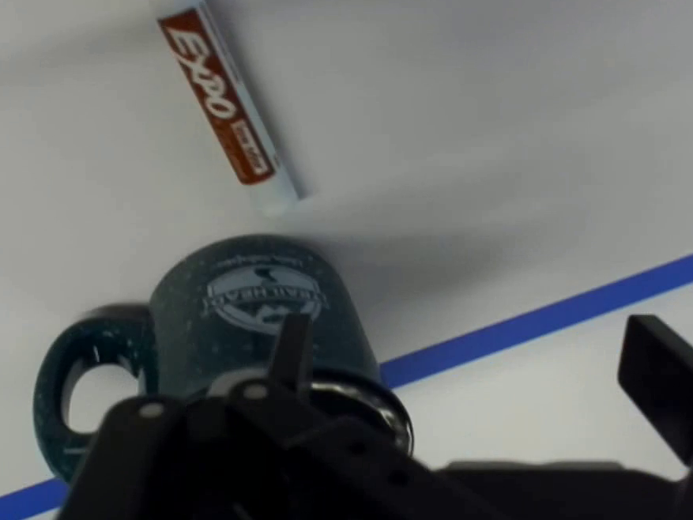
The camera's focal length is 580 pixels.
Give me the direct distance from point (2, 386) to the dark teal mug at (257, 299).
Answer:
14.5cm
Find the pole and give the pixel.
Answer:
pole not found
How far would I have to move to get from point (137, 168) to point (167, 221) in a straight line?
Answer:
2.6cm
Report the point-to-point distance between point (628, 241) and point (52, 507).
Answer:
35.2cm
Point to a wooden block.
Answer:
not visible
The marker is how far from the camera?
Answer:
21.2cm
